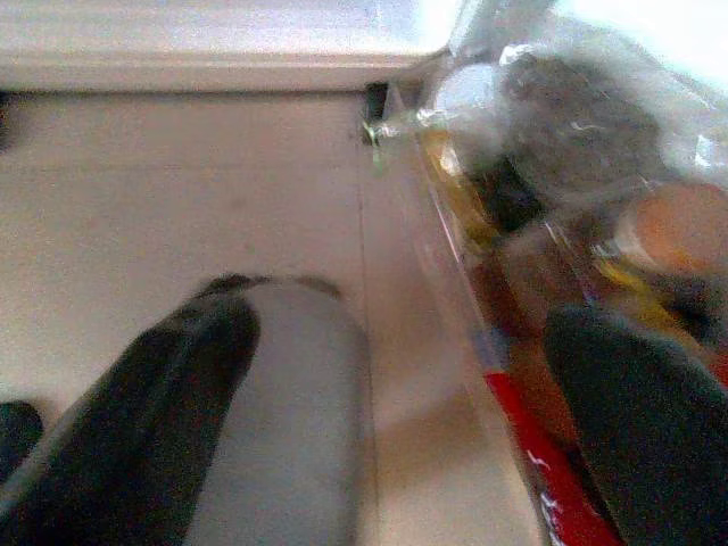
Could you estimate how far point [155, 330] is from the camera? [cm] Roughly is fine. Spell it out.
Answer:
Eight centimetres.
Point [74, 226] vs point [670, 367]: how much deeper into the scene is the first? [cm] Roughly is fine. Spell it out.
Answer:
Forty-four centimetres.
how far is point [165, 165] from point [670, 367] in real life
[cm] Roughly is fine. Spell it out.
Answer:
Fifty-four centimetres.
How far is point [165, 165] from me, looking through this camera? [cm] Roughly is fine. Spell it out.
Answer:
Fifty-two centimetres.
